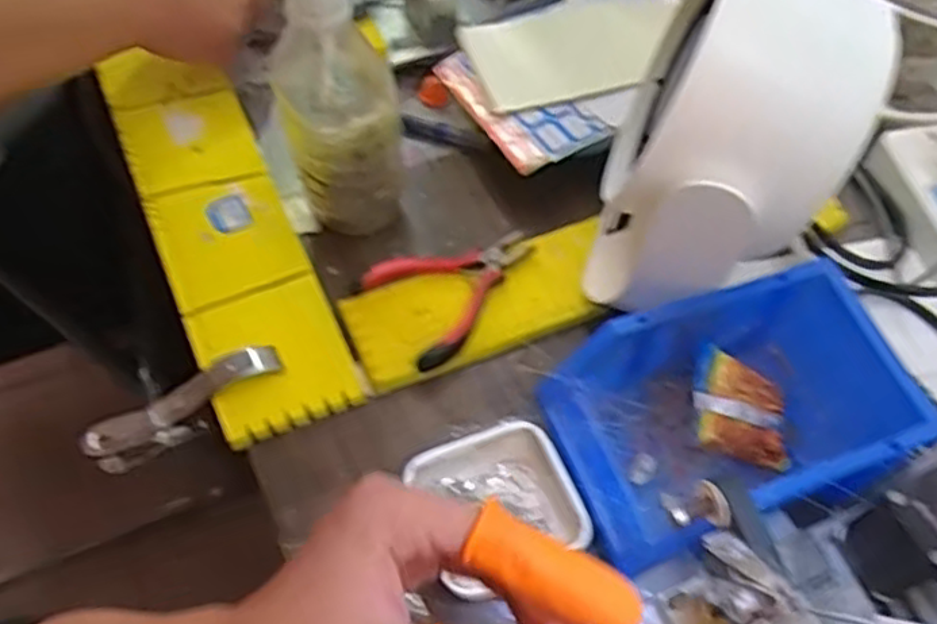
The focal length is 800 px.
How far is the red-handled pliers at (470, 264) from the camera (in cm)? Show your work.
Edges: (359, 292), (530, 241)
Real span parallel to the image plane ~ 11.3 cm
Span in pixels = sqrt((530 - 359)**2 + (292 - 241)**2) = 178 px
Depth = focal length * real span / span in pixels = 800 * 11.3 / 178 = 50.8 cm
